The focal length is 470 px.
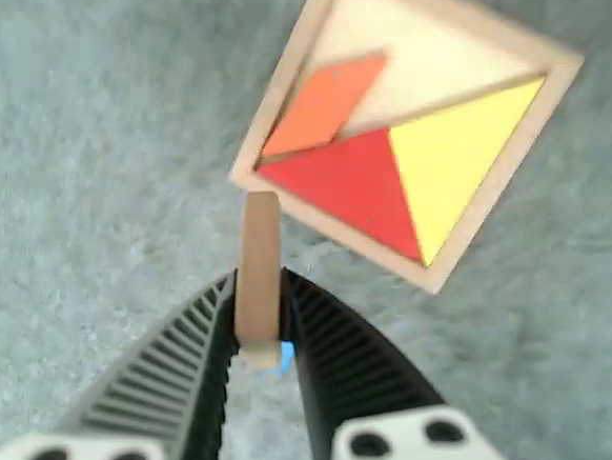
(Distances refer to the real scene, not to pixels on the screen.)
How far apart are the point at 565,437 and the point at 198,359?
0.735 ft

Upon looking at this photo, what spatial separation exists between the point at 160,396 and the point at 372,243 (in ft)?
0.548

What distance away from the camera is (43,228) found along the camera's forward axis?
288 mm

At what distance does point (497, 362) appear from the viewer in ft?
0.800

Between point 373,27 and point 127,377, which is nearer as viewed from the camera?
point 127,377

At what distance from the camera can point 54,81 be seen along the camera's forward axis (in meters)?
0.268

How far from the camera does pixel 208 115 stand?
252 mm

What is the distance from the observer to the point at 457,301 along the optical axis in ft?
0.796

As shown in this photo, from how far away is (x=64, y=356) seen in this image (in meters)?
0.301

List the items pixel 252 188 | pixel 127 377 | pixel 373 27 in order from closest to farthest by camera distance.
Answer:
pixel 127 377 → pixel 373 27 → pixel 252 188

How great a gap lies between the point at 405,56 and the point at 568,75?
0.230ft

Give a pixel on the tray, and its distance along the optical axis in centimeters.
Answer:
[280, 80], 23.4 centimeters

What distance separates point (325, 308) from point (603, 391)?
7.62 inches

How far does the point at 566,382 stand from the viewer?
0.238 metres

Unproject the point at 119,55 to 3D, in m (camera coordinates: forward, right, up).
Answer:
(0.256, -0.101, 0.095)

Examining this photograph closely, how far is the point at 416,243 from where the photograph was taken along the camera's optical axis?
0.233 m

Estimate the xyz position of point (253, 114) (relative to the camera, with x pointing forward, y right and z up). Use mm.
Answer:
(246, -27, 60)

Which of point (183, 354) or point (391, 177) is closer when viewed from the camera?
point (183, 354)
